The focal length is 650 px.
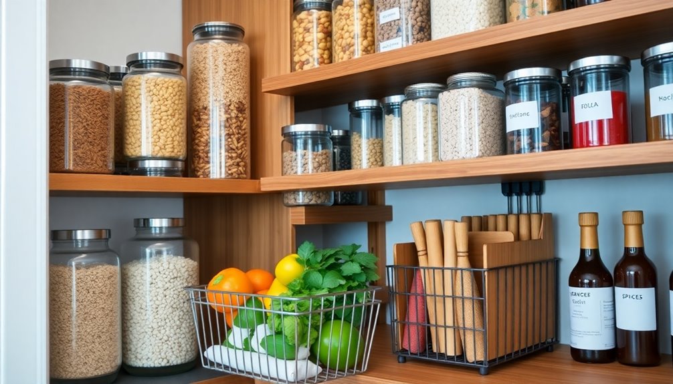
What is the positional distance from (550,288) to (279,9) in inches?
32.5

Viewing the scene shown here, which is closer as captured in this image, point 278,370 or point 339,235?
point 278,370

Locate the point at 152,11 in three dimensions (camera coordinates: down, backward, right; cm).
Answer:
(-45, -159, -45)

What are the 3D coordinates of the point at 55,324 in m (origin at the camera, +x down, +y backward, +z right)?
(0.24, -1.14, -0.50)

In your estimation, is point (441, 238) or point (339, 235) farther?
point (339, 235)

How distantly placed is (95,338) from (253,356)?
0.30 metres

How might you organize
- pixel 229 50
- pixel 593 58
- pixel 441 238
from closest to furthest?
pixel 593 58 < pixel 441 238 < pixel 229 50

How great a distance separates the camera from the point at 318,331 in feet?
3.73

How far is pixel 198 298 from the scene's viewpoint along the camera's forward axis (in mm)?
1339

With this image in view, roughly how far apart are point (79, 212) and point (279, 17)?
2.03ft

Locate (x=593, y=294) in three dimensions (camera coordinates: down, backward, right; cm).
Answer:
(17, -110, 44)

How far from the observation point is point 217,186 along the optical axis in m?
1.35

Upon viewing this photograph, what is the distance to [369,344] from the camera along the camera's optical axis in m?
1.18

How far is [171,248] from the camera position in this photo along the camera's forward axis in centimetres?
130

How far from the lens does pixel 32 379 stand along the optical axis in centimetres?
102

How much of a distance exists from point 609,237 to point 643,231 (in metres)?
0.06

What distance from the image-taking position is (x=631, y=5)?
2.97ft

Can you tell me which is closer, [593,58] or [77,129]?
[593,58]

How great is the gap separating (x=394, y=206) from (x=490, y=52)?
57cm

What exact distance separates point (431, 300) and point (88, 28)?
3.20 feet

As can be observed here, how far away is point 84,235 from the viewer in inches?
46.0

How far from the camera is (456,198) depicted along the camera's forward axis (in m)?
1.47

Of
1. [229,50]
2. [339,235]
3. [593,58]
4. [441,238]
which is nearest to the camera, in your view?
[593,58]
